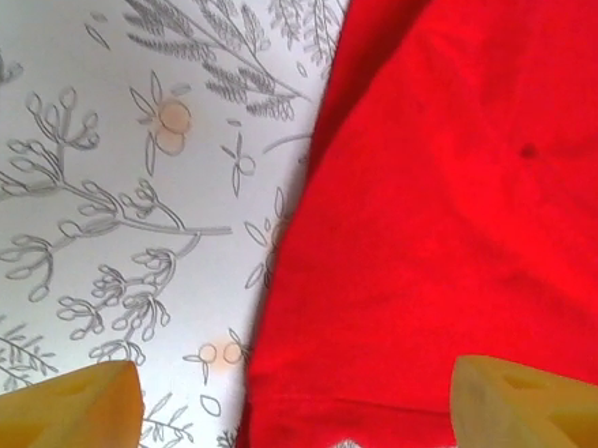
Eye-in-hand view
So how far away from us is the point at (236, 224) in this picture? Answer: 179 mm
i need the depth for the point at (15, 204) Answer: 142 mm
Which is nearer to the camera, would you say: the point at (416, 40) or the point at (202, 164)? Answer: the point at (202, 164)
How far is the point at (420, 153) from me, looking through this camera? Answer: 222 mm
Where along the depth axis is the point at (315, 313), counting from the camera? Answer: 195 mm
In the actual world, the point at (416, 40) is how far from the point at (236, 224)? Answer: 109 mm
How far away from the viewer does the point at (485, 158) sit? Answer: 243 mm
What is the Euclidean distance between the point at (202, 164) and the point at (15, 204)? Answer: 57 mm
